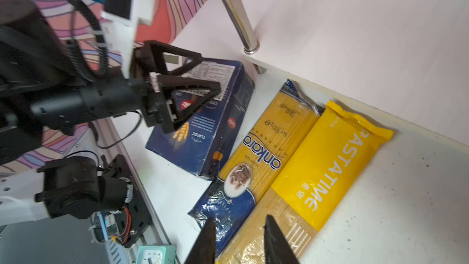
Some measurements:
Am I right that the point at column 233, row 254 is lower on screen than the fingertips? Yes
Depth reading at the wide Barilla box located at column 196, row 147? 12.0 inches
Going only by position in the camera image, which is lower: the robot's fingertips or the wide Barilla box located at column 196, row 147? The robot's fingertips
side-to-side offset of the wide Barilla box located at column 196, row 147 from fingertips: Left 2.8 inches
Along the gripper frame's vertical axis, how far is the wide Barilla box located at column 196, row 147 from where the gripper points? Down 3.4 inches
